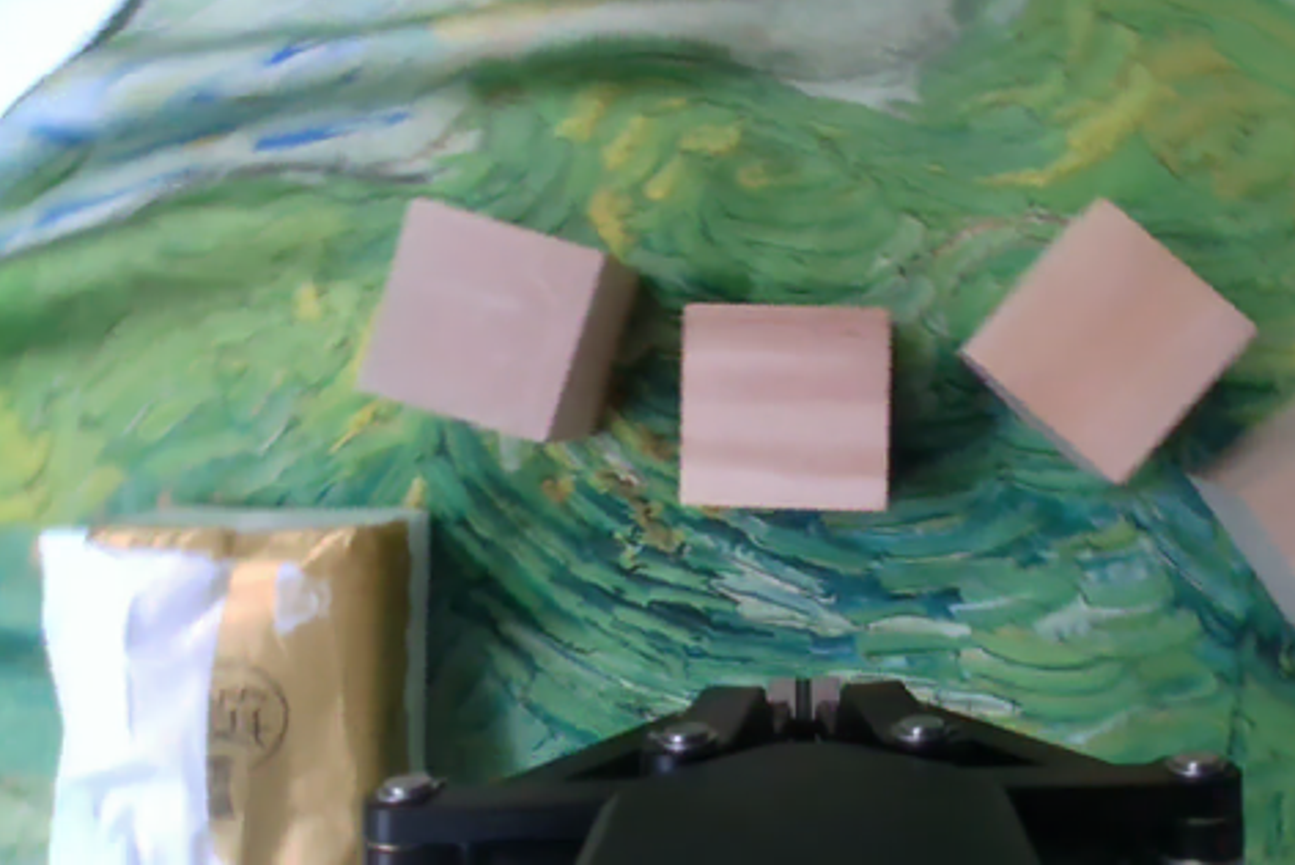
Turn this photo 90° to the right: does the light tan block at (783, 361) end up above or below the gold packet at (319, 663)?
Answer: Below
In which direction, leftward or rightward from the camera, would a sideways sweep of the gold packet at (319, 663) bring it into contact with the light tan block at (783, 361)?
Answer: Rightward
